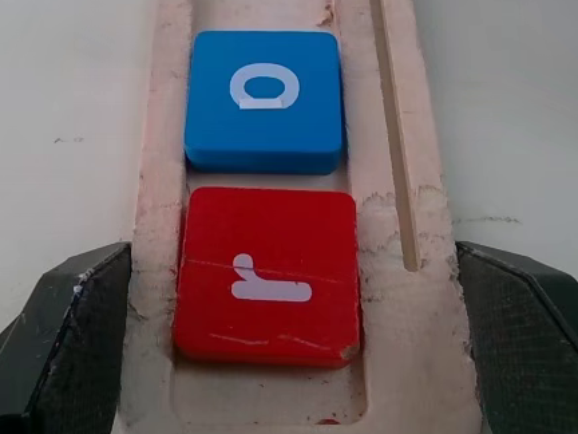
**Question:** Work out how far pixel 566,232 is from the camera's viewpoint. Roughly is fine.
**Answer:** Seen from the camera, pixel 566,232 lies at a depth of 103 millimetres.

**Question:** Pixel 297,11 vs pixel 472,425, which is nearer the lens?
**Answer:** Between pixel 297,11 and pixel 472,425, the one that comes first in depth is pixel 472,425.

**Question:** Say the depth of pixel 177,231. Roughly is fine.
**Answer:** Along the camera's viewing axis, pixel 177,231 is 100 millimetres out.

**Question:** Tell me the distance from the camera to pixel 430,64. Roughly is fine.
**Answer:** From where the picture was taken, pixel 430,64 is about 120 millimetres away.

**Question:** Pixel 135,34 or pixel 443,335: which one is nearer the camera?
**Answer:** Weighing pixel 135,34 against pixel 443,335 for camera distance, the nearer is pixel 443,335.

